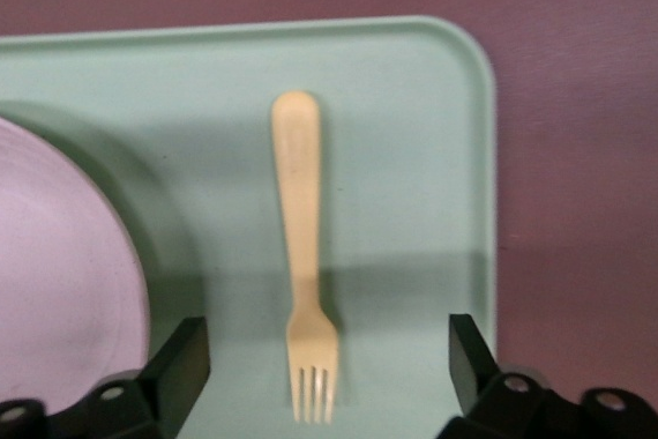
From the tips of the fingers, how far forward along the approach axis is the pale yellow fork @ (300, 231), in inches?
1.9
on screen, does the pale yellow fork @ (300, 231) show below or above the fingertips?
above
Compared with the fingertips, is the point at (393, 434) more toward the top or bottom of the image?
bottom
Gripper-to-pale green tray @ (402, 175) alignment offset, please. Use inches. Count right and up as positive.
1.3, 1.9
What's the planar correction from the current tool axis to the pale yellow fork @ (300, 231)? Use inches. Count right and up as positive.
-0.6, 0.9
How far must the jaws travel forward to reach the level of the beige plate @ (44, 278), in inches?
2.3
